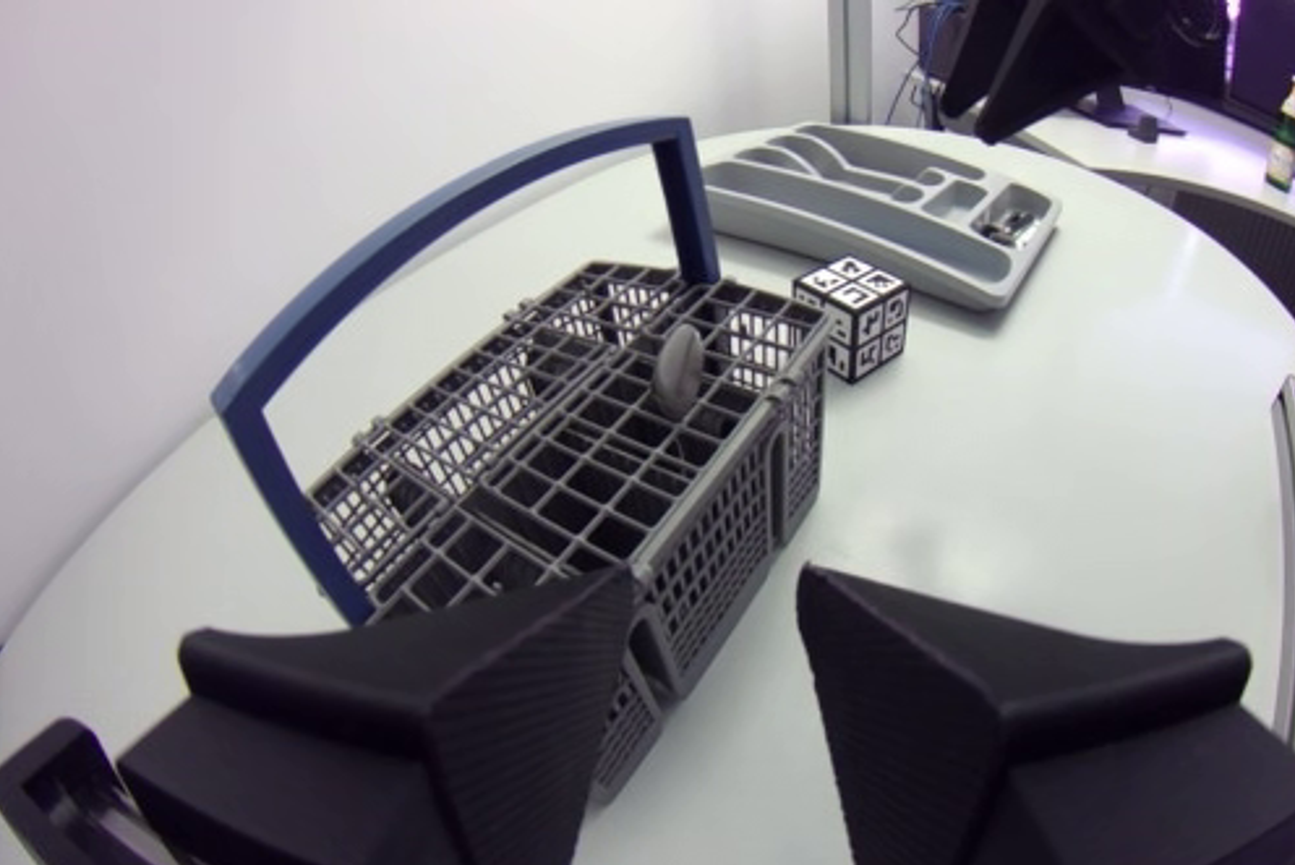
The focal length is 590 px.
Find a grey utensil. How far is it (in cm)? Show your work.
Location: (682, 359)
Opposite edges: (672, 413), (684, 325)
Apparent size = √((684 - 672)² + (413 - 325)²) = 89 px
Real size ≈ 3.2 cm
Distance = focal length × real size / apparent size = 590 × 3.2 / 89 = 21.2 cm
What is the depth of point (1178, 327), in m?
0.428
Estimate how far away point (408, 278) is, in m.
0.620
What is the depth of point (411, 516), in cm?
19.2
